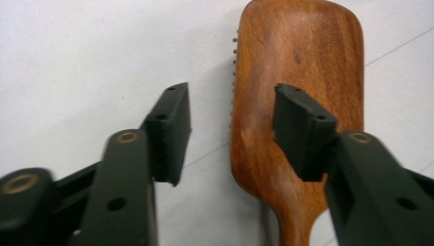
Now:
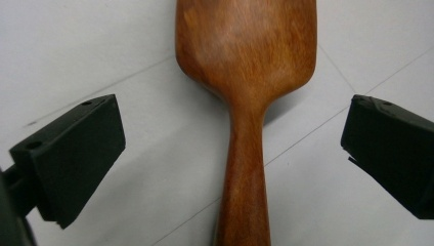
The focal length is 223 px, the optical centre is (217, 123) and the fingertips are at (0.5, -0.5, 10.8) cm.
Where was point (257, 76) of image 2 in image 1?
[308, 197]
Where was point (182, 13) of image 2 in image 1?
[239, 131]
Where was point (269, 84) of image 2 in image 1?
[319, 204]
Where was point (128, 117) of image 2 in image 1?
[181, 211]
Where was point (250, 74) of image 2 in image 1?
[302, 195]
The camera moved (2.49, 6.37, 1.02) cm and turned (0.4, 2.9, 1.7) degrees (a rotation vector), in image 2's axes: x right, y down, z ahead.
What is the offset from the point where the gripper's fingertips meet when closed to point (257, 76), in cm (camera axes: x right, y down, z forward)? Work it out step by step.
In image 1: (308, 197)
Lens distortion: small
Corrected for the turn = (308, 197) rotated by (-0.4, -2.9, -1.7) degrees = (297, 195)
Parallax in y = 195 - 76 = 119 px
Pixels from centre = 195 - 123 = 72 px
Depth = (focal length * move down - pixels from centre * move ahead) / parallax = (223 * 6.37 - 72 * 1.02) / 119 = (1420.51 - 73.44) / 119 = 1347.07 / 119 = 11.3 cm
Right of the camera = (x - centre x) * depth / focal length = (257 - 217) * 11.3 / 223 = 2.0 cm
Down from the camera = (y - centre y) * depth / focal length = (76 - 123) * 11.3 / 223 = -2.4 cm
From the fingertips = (right, down, depth) - fingertips = (2.0, -2.4, 11.3) - (0.5, -0.5, 10.8) = (1.5, -1.9, 0.5) cm
Between the fingers? maybe
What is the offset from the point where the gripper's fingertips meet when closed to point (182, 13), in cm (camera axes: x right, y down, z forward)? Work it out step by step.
In image 1: (239, 131)
Lens distortion: small
Corrected for the turn = (239, 131) rotated by (-0.4, -2.9, -1.7) degrees = (228, 132)
Parallax in y = 132 - 13 = 119 px
Pixels from centre = 132 - 123 = 9 px
Depth = (focal length * move down - pixels from centre * move ahead) / parallax = (223 * 6.37 - 9 * 1.02) / 119 = (1420.51 - 9.18) / 119 = 1411.33 / 119 = 11.9 cm
Right of the camera = (x - centre x) * depth / focal length = (182 - 217) * 11.9 / 223 = -1.9 cm
Down from the camera = (y - centre y) * depth / focal length = (13 - 123) * 11.9 / 223 = -5.9 cm
From the fingertips = (right, down, depth) - fingertips = (-1.9, -5.9, 11.9) - (0.5, -0.5, 10.8) = (-2.4, -5.4, 1.1) cm
Between the fingers? no
